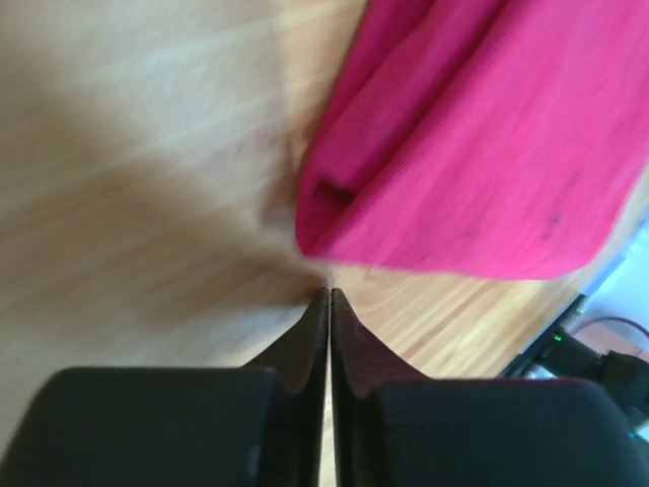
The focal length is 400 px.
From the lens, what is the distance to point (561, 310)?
580 mm

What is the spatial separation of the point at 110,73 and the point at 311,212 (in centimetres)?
5.7

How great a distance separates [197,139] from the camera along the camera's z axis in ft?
0.282

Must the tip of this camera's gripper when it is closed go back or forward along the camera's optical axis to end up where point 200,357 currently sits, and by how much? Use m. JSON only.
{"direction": "back", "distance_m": 0.026}

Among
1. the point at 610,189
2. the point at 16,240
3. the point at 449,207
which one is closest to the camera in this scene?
the point at 16,240

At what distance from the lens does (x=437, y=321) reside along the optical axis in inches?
9.81

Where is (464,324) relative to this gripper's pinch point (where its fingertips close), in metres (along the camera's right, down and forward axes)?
(0.100, 0.037, 0.144)

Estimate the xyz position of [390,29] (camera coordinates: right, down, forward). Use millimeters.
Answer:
(14, -53, 96)

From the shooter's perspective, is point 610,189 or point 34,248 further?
point 610,189

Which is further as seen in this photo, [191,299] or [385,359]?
[191,299]

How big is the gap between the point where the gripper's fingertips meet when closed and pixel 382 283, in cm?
3.6

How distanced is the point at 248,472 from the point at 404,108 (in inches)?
3.41

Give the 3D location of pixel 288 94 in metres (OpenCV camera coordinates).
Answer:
(-0.010, -0.036, 0.094)

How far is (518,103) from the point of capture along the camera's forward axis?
116 mm

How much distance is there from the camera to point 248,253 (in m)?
0.114

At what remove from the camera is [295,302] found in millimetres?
141

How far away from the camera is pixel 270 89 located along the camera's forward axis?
0.091 m

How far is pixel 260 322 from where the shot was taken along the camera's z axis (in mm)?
134

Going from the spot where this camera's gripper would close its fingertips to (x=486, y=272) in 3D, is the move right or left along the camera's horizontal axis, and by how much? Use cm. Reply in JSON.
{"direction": "right", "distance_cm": 6.7}

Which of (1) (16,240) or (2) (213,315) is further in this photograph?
(2) (213,315)

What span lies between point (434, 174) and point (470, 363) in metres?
0.314

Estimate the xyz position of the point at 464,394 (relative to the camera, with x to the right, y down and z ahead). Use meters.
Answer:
(0.011, 0.012, 0.033)

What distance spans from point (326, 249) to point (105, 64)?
0.064m

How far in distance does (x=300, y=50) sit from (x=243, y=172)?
3.2 cm

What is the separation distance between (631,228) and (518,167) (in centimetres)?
62.3

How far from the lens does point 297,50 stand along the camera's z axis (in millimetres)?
90

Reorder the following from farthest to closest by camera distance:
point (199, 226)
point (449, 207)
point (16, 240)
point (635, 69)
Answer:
1. point (635, 69)
2. point (449, 207)
3. point (199, 226)
4. point (16, 240)
